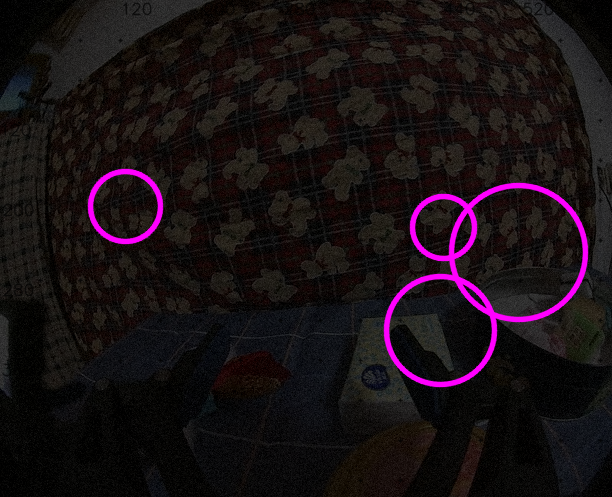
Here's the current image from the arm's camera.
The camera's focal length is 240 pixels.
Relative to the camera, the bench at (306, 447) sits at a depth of 15.2 cm.
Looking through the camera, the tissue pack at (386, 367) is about 17.3 cm away.
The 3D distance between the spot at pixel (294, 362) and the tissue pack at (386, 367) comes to 13.9 cm.
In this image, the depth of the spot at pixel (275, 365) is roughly 21.5 cm.
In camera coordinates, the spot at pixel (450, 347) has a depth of 24.4 cm.
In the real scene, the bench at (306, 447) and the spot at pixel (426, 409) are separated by 14.0 cm, point to point.
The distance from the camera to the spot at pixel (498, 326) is 16.3 cm.
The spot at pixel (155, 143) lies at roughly 33.7 cm from the camera.
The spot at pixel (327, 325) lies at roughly 35.4 cm from the camera.
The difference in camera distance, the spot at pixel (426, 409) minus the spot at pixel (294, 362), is -21.1 cm.
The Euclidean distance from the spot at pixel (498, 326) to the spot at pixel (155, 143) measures 58.5 cm.
